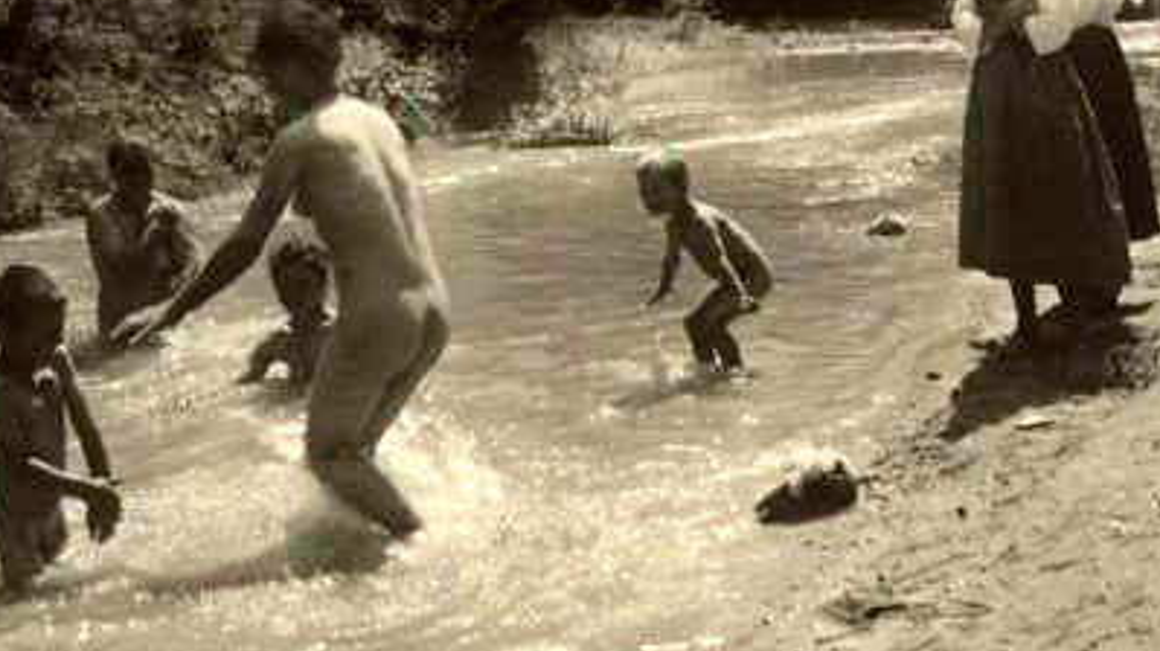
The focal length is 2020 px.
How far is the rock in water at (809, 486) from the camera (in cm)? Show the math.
Edges: (754, 511), (860, 475)
Actual size: about 35.6 cm
Size in the image = sqrt((860 - 754)^2 + (511 - 475)^2) = 112 px
Distance from the camera = focal length * actual size / size in the image = 2020 * 35.6 / 112 = 642.1 cm
